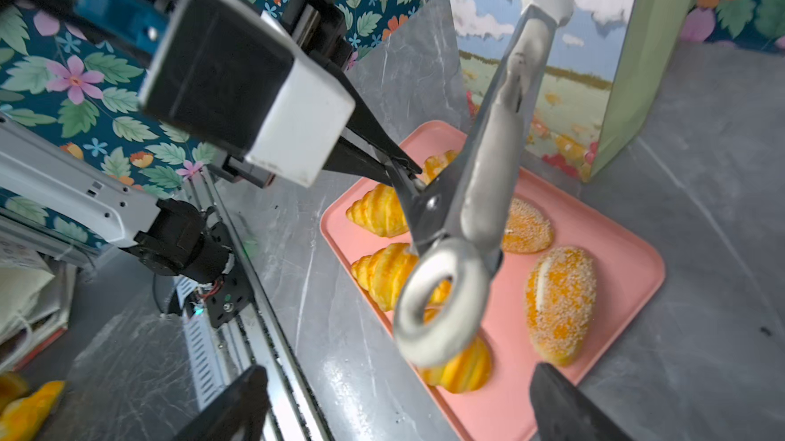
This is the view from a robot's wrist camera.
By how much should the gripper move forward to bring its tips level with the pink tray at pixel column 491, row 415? The pink tray at pixel column 491, row 415: 11.2 centimeters.
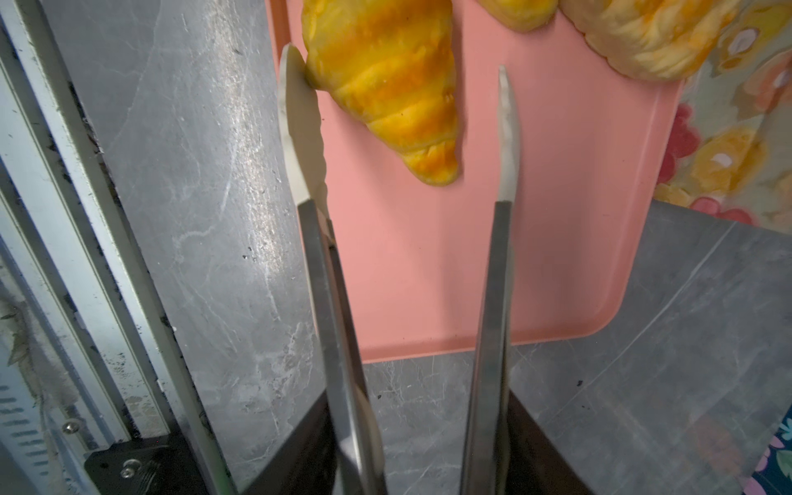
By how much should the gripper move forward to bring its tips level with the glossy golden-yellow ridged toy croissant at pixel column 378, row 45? The glossy golden-yellow ridged toy croissant at pixel column 378, row 45: 9.2 centimeters.
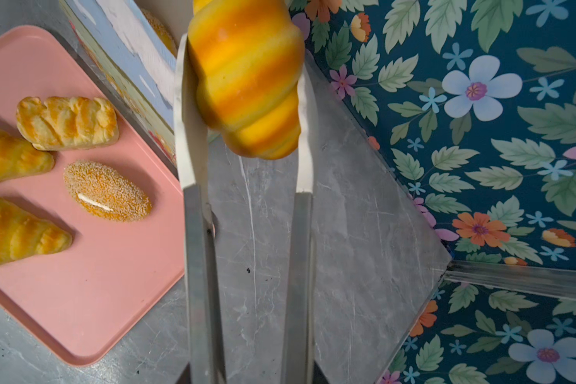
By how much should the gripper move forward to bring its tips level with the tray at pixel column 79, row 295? The tray at pixel column 79, row 295: 22.4 centimeters.
